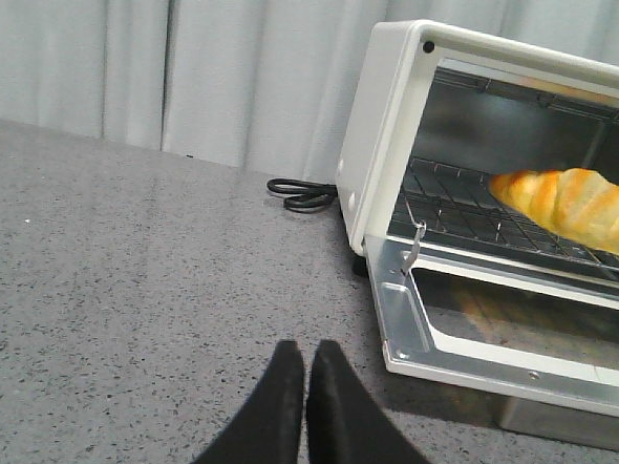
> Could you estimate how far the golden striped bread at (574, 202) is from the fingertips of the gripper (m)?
0.341 meters
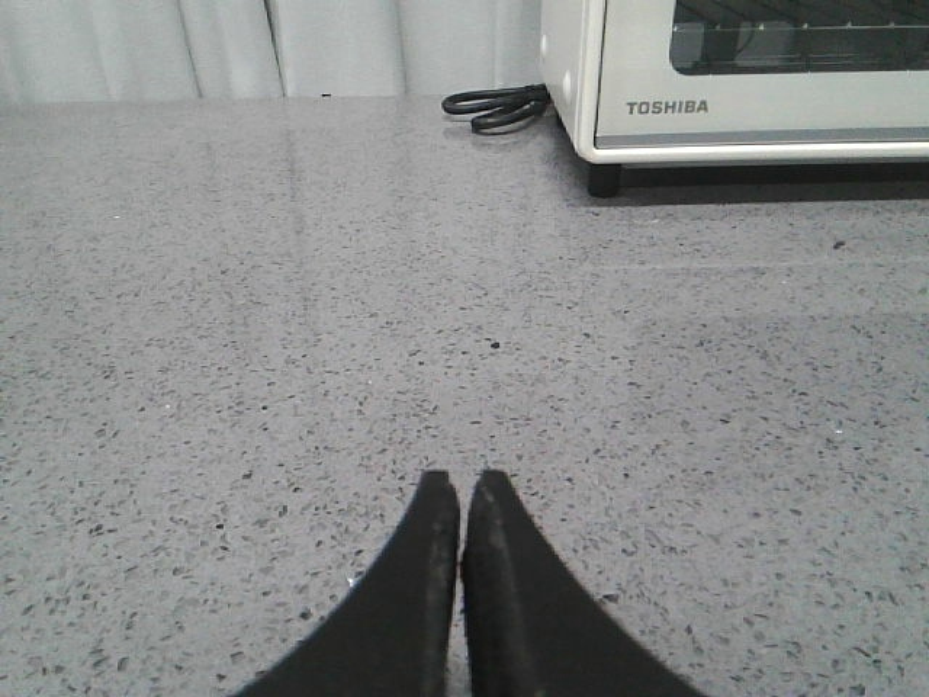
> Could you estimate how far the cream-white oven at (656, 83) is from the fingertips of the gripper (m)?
0.300 meters
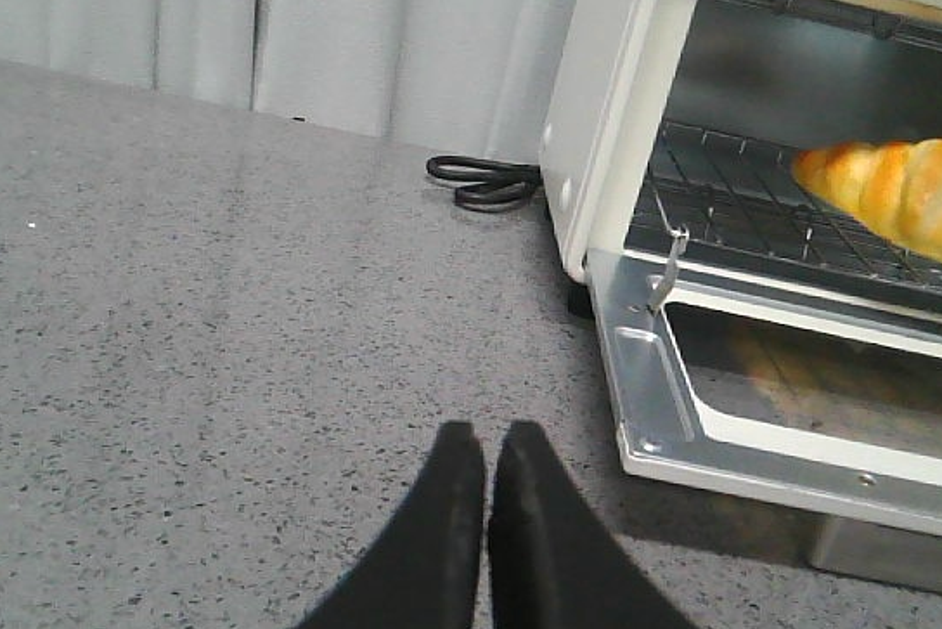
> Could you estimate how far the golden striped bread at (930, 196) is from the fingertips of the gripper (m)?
0.341 meters
